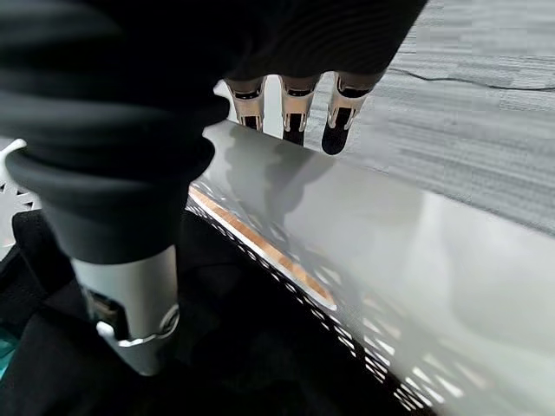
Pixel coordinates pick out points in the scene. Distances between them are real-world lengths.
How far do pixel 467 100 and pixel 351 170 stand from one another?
90.1 centimetres

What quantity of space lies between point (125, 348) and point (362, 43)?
0.337 feet

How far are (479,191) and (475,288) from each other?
2.280 feet

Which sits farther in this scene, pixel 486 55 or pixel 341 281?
pixel 486 55

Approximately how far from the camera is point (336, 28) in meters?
0.07

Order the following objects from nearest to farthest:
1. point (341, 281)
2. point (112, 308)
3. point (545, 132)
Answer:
point (112, 308) < point (341, 281) < point (545, 132)

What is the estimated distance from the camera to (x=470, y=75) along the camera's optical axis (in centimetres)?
79.7

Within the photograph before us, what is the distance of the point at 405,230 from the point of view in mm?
93

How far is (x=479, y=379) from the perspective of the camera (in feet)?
0.24

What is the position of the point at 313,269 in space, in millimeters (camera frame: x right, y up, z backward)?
(18, -18, -101)

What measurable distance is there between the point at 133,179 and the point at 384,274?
0.08m

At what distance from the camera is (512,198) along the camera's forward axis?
0.59 meters

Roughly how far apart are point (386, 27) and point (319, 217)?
0.06m

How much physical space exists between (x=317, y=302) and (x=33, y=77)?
10.6 centimetres

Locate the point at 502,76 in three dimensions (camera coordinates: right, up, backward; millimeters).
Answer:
(663, 404, -757)

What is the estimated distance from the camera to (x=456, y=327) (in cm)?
7.8

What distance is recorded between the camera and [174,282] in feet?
0.23

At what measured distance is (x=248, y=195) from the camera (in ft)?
0.36

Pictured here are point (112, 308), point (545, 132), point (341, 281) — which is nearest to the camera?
point (112, 308)

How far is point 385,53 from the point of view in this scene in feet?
0.27

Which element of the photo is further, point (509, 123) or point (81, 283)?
point (509, 123)

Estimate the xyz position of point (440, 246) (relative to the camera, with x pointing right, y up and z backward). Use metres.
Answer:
(0.056, -0.008, -0.087)

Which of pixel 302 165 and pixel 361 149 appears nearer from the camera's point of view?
pixel 302 165
